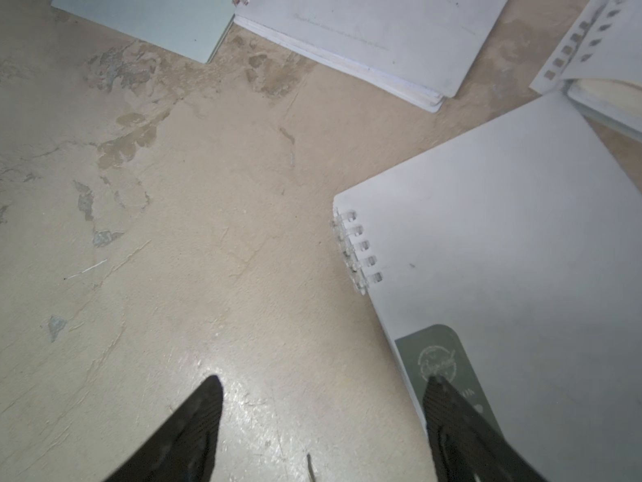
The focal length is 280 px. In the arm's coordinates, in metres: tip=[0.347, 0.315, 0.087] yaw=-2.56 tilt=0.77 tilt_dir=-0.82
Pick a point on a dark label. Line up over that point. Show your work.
Dark label: at (436, 359)
Going straight down, the gripper lands at: (343, 371)
Offset right in the image ≈ 0.052 m
Offset up in the image ≈ 0.008 m
Image right, in the arm's axes = (cos(yaw), sin(yaw)) = (cos(-2.56), sin(-2.56)) = (-0.836, -0.549)
Image up, in the arm's axes = (-sin(yaw), cos(yaw)) = (0.549, -0.836)
Move = offset right × image right + offset up × image up = 0.052 × (-0.836, -0.549) + 0.008 × (0.549, -0.836) = (-0.039, -0.035) m
Target = tip + move = (0.347, 0.315) + (-0.039, -0.035) = (0.308, 0.280) m
Distance to move = √((-0.039)² + (-0.035)²) = 0.052 m
Already lined up (within 0.02 m)? 0.052 ≥ 0.02, so no
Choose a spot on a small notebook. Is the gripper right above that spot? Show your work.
Small notebook: at (529, 254)
Going straight down, the gripper lands at: (343, 371)
Offset right in the image ≈ 0.106 m
Offset up in the image ≈ 0.061 m
Image right, in the arm's axes = (cos(yaw), sin(yaw)) = (cos(-2.56), sin(-2.56)) = (-0.836, -0.549)
Image up, in the arm's axes = (-sin(yaw), cos(yaw)) = (0.549, -0.836)
Move = offset right × image right + offset up × image up = 0.106 × (-0.836, -0.549) + 0.061 × (0.549, -0.836) = (-0.055, -0.109) m
Target = tip + move = (0.347, 0.315) + (-0.055, -0.109) = (0.292, 0.206) m
Distance to move = √((-0.055)² + (-0.109)²) = 0.122 m
Lined up (within 0.02 m)? 0.122 ≥ 0.02, so no
